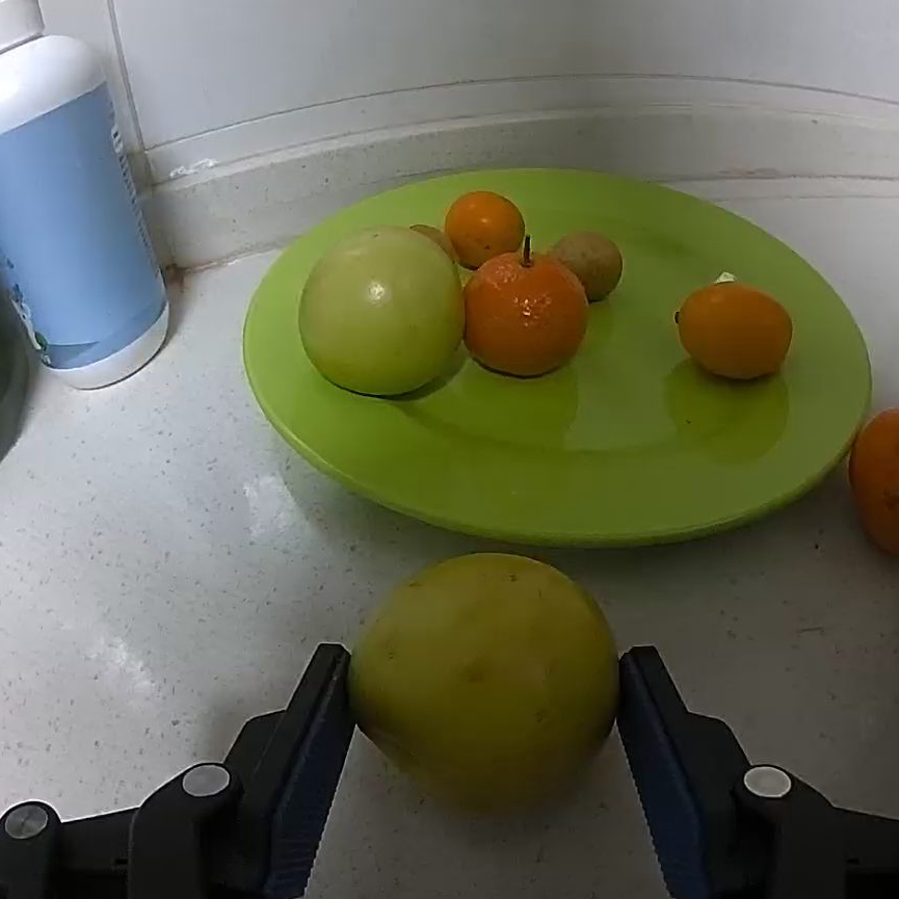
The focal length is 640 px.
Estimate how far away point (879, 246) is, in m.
0.29
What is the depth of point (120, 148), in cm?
16.9
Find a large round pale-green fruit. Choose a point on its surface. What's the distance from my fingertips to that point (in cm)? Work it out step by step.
Where the fingertips would meet: at (483, 664), depth ≈ 13.1 cm
Large round pale-green fruit: at (483, 681), depth ≈ 9.4 cm
Ahead = object depth - fingertip depth = 9.4 - 13.1 = -3.7 cm
Right of the fingertips ≈ 0.0 cm
Down from the fingertips ≈ -0.7 cm
Distance = √(ahead² + right² + down²) = √((-3.7)² + 0.0² + (-0.7)²) = 3.8 cm
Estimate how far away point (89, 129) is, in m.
0.15
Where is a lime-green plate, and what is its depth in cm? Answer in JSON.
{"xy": [623, 446], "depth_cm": 18.3}
